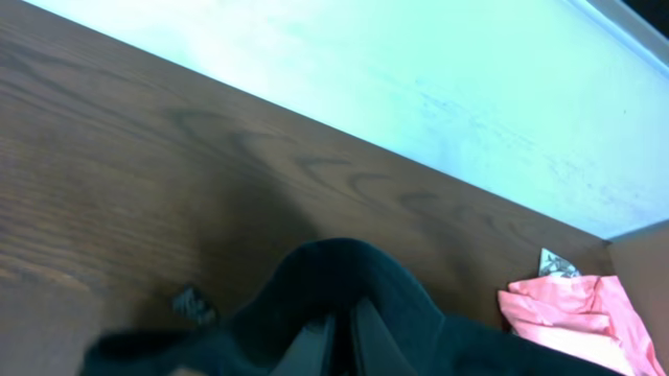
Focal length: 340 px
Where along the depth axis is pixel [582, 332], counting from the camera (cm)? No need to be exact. 62 cm.
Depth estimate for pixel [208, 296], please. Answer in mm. 392 mm.
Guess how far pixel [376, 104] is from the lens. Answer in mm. 575 mm.
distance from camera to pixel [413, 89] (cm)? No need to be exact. 54 cm.
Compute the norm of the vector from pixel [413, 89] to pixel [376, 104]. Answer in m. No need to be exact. 0.07 m.
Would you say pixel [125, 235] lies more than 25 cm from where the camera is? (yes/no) Yes.
